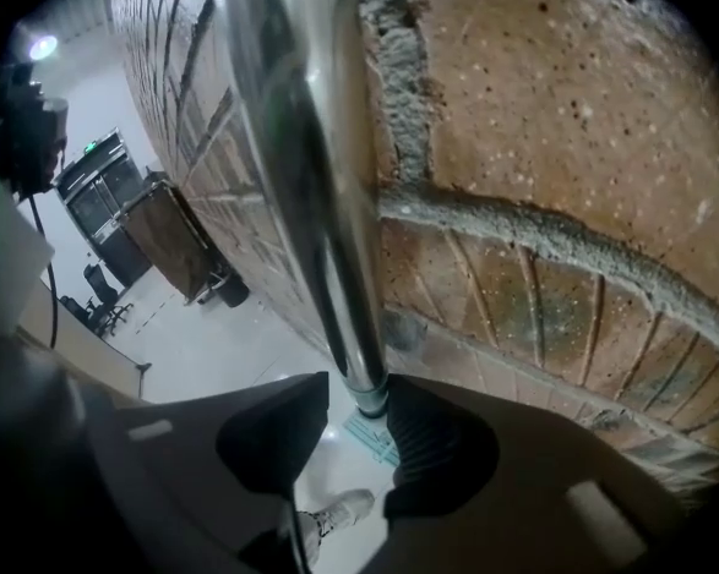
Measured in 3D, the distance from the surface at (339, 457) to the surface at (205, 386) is 109.5cm.
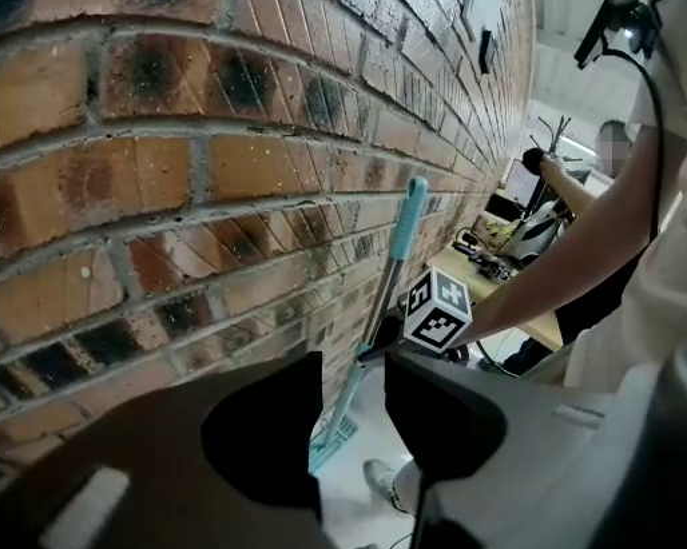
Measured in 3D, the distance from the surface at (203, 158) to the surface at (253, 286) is 13.0cm.
